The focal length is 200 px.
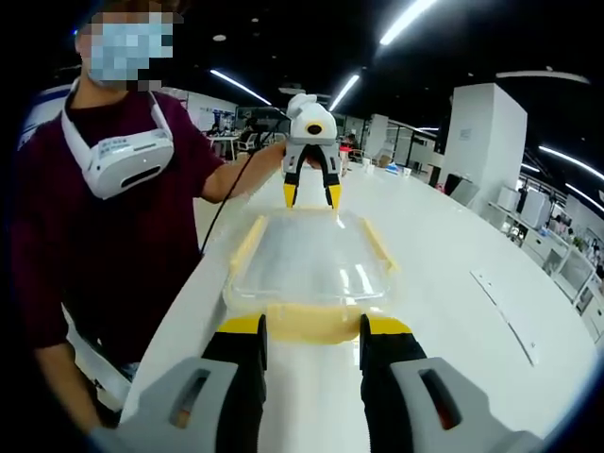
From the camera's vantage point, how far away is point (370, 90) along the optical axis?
4160 millimetres

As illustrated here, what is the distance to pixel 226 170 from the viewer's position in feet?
1.64

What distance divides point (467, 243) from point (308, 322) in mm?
683

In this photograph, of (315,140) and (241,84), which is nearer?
(315,140)

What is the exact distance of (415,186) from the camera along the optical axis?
138.1 cm

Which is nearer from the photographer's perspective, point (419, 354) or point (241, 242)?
point (419, 354)

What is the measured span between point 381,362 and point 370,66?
4.53m

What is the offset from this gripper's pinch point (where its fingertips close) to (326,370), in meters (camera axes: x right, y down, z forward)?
(0.002, 0.099, 0.052)

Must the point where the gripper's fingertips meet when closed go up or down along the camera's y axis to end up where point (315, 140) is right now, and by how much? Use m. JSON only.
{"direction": "up", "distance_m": 0.208}

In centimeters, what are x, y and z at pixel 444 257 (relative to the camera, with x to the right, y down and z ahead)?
(34.2, 7.1, 44.2)

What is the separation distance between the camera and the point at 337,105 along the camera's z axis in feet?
18.32

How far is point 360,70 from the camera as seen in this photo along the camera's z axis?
3200mm

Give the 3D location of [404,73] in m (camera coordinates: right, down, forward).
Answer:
(1.777, -3.101, 2.704)

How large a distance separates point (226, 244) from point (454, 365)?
17.48 inches

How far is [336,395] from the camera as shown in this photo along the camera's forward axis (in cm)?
15.1

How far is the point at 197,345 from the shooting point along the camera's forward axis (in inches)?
6.86

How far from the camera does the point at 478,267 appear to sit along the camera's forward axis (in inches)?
16.12

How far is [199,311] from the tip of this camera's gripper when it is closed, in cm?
19.6

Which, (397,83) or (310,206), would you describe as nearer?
(310,206)

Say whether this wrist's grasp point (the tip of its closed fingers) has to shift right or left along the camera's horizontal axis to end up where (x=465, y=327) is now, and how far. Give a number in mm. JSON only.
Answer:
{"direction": "right", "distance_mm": 243}

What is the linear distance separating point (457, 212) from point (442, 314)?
899mm

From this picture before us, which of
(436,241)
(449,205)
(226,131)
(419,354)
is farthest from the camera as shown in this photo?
(226,131)

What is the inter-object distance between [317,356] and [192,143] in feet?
1.80

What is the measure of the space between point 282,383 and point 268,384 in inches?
0.58

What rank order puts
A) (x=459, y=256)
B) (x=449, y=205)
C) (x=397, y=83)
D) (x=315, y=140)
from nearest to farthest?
(x=315, y=140) → (x=459, y=256) → (x=449, y=205) → (x=397, y=83)

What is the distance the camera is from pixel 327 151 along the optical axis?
334 millimetres

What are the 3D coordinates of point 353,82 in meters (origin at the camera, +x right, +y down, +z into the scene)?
(0.970, -3.657, 3.869)
